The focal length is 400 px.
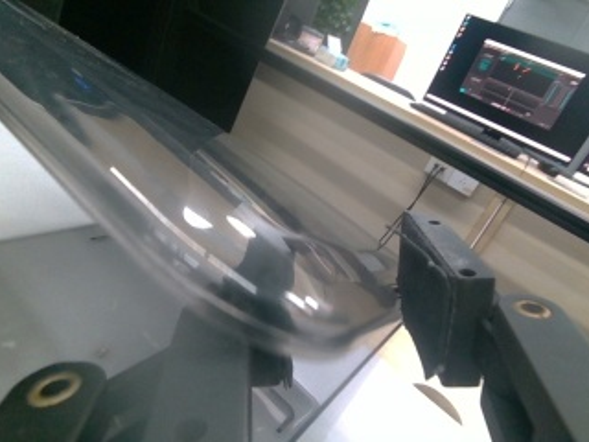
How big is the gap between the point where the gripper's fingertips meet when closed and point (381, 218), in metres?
1.367

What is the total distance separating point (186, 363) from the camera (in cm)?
6.4

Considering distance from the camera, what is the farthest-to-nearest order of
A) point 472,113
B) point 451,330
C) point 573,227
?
point 472,113 > point 573,227 > point 451,330

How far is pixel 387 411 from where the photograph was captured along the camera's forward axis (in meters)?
0.256

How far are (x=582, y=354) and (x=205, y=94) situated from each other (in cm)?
141.1

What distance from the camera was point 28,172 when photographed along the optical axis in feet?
1.110

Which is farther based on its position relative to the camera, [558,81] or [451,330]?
[558,81]

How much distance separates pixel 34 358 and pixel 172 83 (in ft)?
4.562

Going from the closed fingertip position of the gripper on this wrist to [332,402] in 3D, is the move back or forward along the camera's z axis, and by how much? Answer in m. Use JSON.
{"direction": "forward", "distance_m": 0.134}

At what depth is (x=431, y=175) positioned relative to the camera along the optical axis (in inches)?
50.88

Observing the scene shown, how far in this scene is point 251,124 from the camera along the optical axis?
1.702 m

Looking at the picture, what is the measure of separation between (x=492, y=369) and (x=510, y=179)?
36.68 inches

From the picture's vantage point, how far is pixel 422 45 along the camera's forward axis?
3547 mm

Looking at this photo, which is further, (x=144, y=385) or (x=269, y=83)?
(x=269, y=83)

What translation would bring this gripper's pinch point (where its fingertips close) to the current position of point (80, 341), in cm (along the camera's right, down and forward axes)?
(-13.0, 5.7, 10.9)

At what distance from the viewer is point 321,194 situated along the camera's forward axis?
1578mm

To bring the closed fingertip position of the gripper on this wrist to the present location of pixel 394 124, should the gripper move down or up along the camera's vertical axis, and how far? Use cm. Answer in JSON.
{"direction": "up", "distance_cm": 25.3}

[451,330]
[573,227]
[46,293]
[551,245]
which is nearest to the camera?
[451,330]

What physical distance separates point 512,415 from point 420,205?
1.350 m

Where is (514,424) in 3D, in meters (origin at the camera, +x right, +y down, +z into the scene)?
(0.038, 0.035, 0.066)

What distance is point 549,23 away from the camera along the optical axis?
3225 millimetres

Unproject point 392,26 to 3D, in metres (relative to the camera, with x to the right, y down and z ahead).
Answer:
(0.916, -1.803, 3.655)

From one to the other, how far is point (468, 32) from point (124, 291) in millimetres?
1652

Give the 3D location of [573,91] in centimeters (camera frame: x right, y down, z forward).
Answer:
(96.6, -45.0, 133.2)

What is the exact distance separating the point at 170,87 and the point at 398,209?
923mm

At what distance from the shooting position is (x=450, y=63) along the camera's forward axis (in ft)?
5.113

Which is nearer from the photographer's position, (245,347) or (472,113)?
(245,347)
